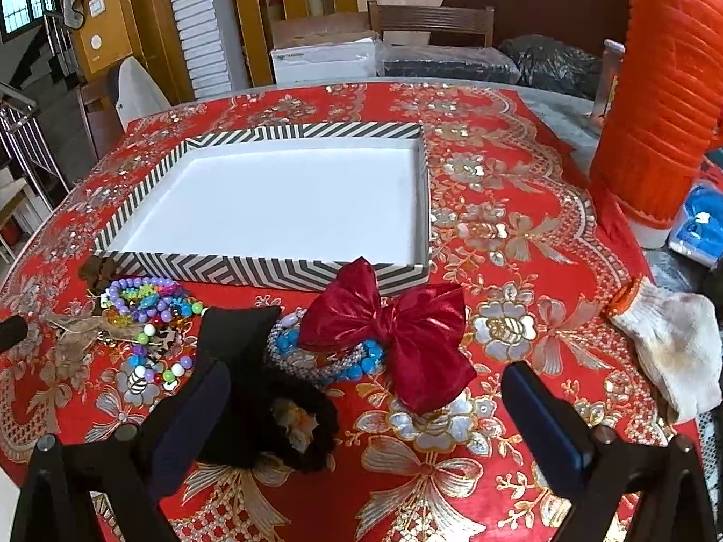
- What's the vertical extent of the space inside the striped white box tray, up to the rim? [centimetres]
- approx. 3.4 cm
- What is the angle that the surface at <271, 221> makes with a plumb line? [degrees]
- approx. 89 degrees
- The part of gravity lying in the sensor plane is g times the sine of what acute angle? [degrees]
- approx. 41 degrees
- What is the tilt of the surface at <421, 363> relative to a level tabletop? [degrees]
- approx. 10 degrees
